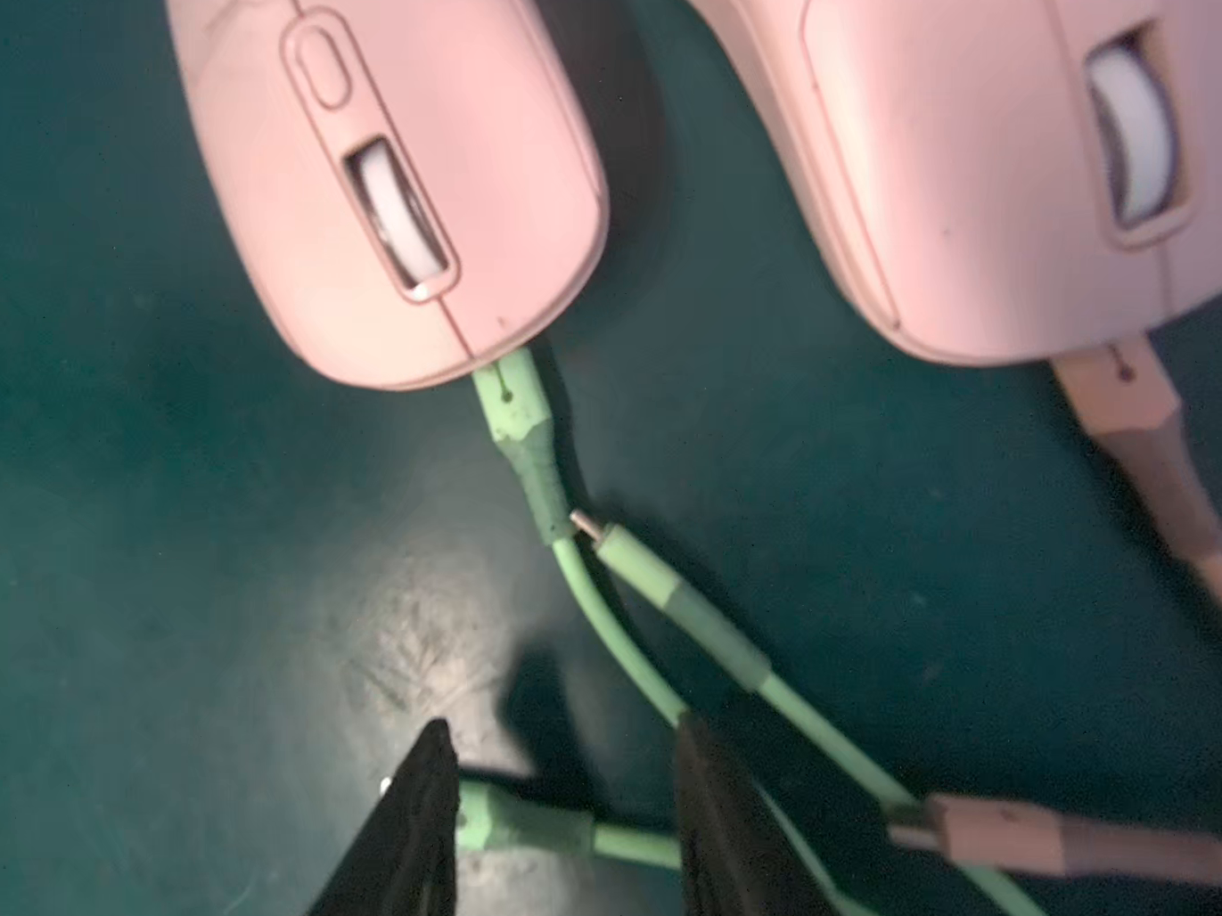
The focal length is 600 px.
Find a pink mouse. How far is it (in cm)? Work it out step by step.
Pixel: (400, 156)
Endpoints: (213, 183), (558, 59)
Size in pixels = √((558 − 213)² + (183 − 59)²) = 367 px
Physical size ≈ 5.5 cm
Depth = focal length × physical size / size in pixels = 600 × 5.5 / 367 = 9.0 cm
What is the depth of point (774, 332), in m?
0.10
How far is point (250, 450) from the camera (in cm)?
12.6
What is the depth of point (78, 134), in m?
0.14
